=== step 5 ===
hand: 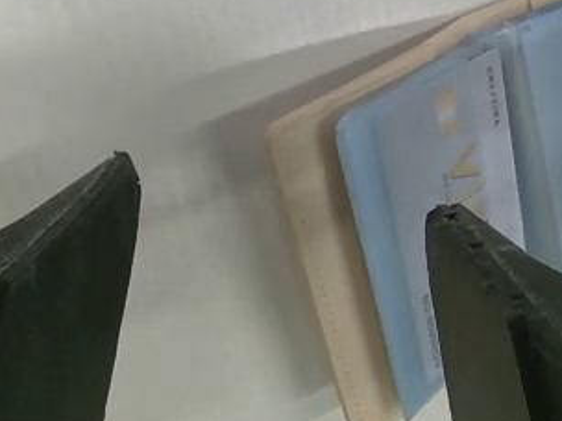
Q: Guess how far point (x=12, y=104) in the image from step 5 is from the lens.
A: 17.8 cm
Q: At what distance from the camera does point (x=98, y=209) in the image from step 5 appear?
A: 13.4 cm
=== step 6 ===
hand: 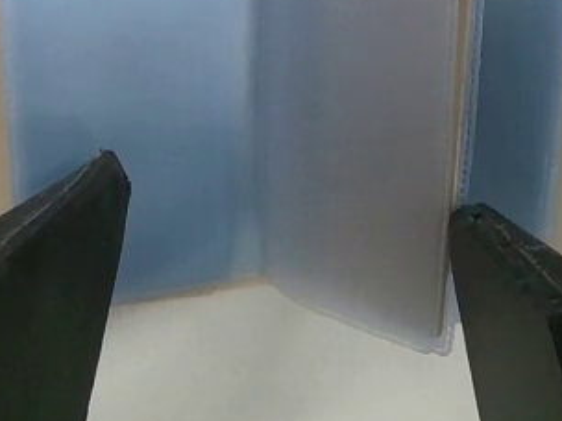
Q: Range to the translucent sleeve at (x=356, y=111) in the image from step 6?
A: 14.6 cm
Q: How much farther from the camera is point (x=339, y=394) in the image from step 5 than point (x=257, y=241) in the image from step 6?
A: 4.7 cm
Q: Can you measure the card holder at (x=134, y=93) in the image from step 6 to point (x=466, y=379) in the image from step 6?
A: 13.8 cm
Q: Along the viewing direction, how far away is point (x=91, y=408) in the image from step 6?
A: 20.1 cm
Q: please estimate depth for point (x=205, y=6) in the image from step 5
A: 18.3 cm
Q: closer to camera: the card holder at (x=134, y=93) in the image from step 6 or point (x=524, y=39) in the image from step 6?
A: point (x=524, y=39) in the image from step 6
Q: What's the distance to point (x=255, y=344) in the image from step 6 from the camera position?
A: 20.6 cm
